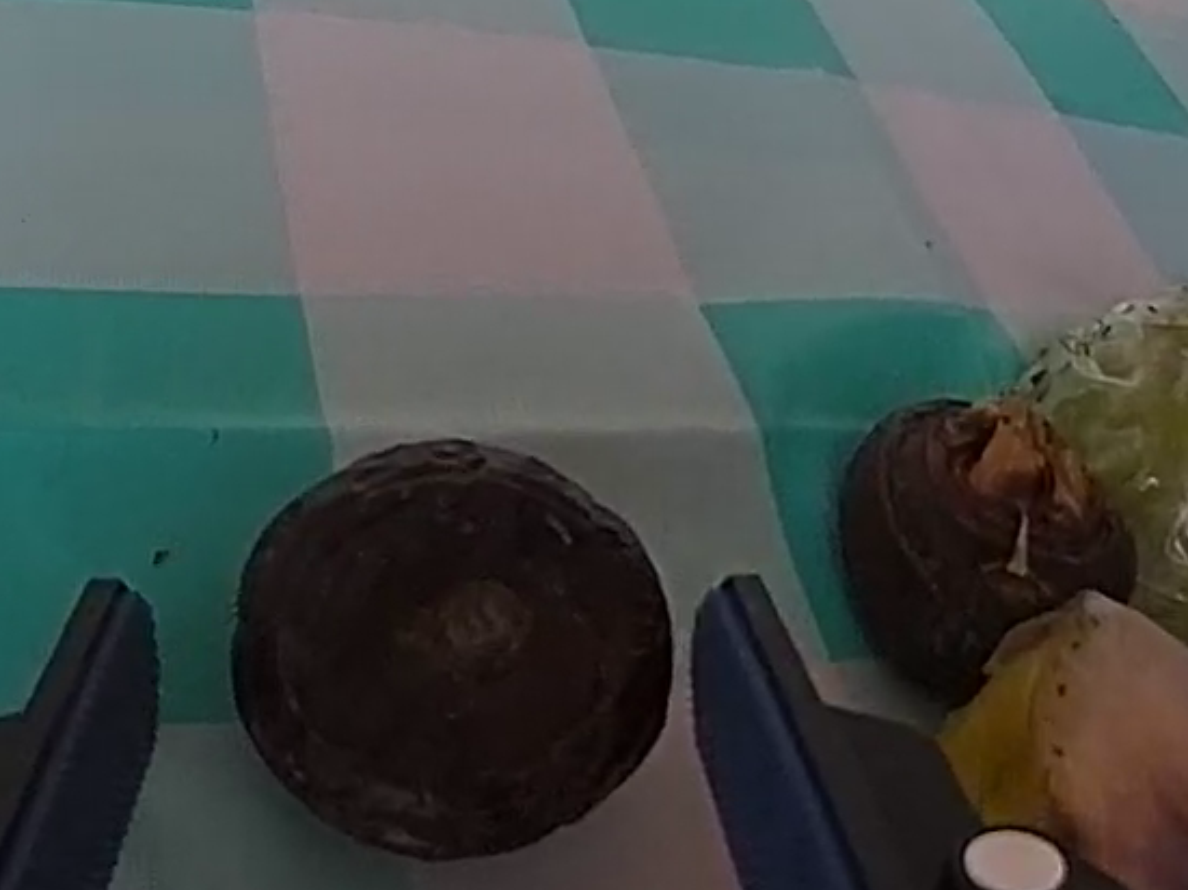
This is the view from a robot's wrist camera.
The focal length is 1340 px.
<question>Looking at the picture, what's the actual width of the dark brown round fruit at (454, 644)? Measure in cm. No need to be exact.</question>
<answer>About 4 centimetres</answer>
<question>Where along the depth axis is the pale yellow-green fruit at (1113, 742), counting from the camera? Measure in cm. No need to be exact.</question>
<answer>About 11 centimetres</answer>
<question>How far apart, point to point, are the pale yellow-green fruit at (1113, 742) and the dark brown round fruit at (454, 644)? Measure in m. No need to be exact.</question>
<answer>About 0.07 metres</answer>
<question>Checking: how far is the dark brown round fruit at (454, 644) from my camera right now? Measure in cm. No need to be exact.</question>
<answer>About 11 centimetres</answer>
